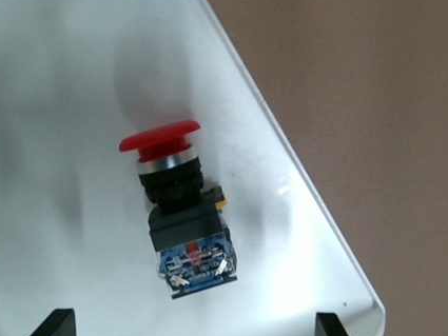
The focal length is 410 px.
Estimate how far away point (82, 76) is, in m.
0.203
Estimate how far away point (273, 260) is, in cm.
21.6
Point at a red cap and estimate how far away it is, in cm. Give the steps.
Position in the image: (166, 140)
Endpoints: (157, 129), (165, 156)
Size in the image = √((165 − 157)² + (156 − 129)²) = 28 px
Physical size ≈ 1.3 cm
Depth = focal length × physical size / size in the image = 410 × 1.3 / 28 = 19.0 cm
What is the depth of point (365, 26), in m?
0.341
